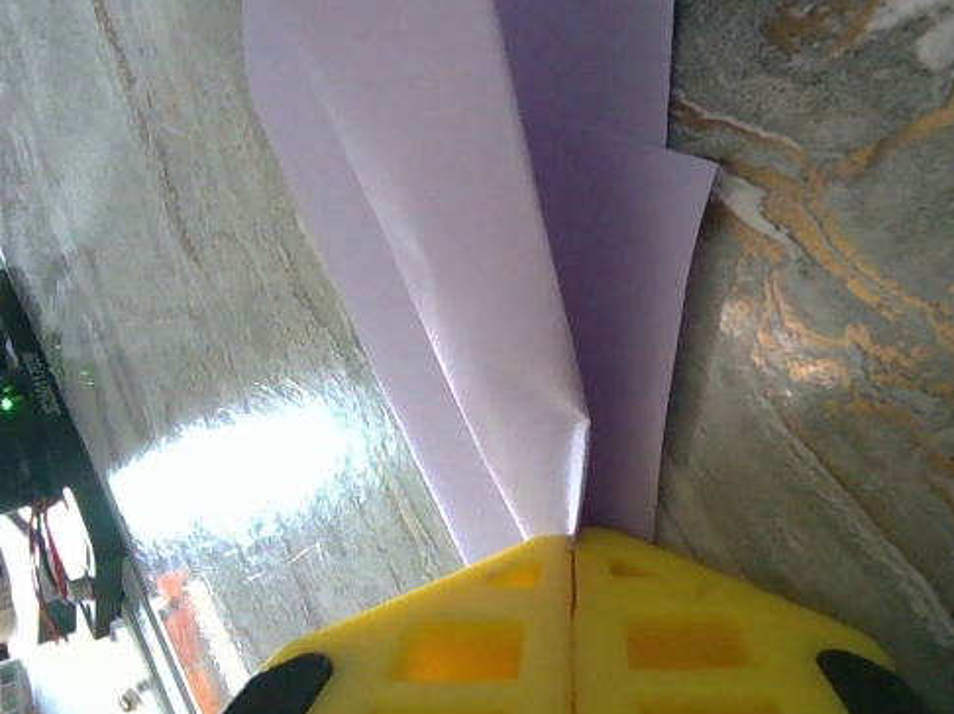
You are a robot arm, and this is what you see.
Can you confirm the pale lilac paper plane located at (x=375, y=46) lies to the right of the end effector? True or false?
false
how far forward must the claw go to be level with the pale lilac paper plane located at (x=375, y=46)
around 47 millimeters
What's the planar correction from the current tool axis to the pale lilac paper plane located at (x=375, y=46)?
left 29 millimeters / up 55 millimeters
